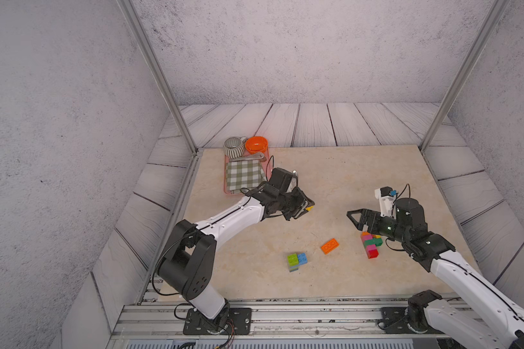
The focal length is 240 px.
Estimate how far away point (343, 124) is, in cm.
117.4
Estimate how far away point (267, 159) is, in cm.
118.8
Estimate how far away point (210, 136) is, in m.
1.222
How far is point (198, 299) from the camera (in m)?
0.530
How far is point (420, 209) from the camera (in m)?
0.603
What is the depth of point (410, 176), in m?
1.122
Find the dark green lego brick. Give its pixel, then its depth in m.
(374, 241), 0.891 m
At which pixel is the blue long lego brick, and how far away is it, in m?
(302, 257), 0.825 m
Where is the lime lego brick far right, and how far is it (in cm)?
(292, 259), 80.3 cm
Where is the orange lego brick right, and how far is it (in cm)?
(329, 246), 90.2 cm
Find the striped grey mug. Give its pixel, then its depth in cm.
(232, 146), 122.7 cm
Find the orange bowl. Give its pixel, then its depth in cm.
(255, 145), 120.6 cm
